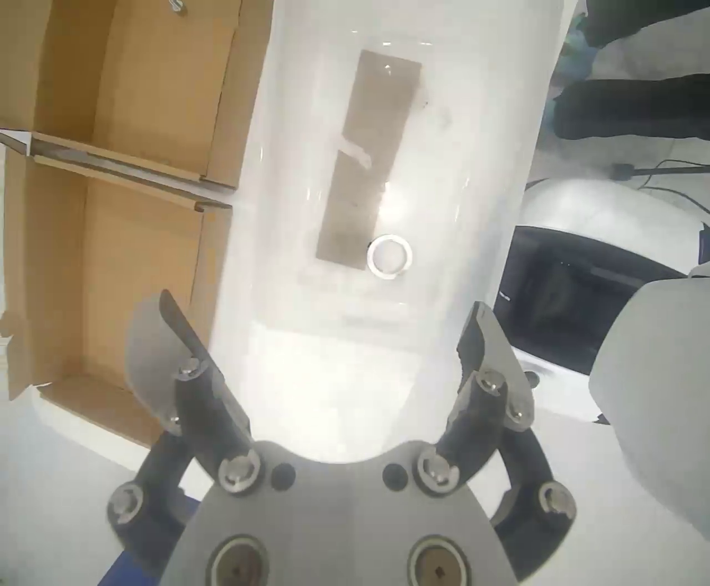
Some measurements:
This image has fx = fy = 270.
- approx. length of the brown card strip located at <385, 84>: 21.5 centimeters
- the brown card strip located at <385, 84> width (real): 5.9 centimeters
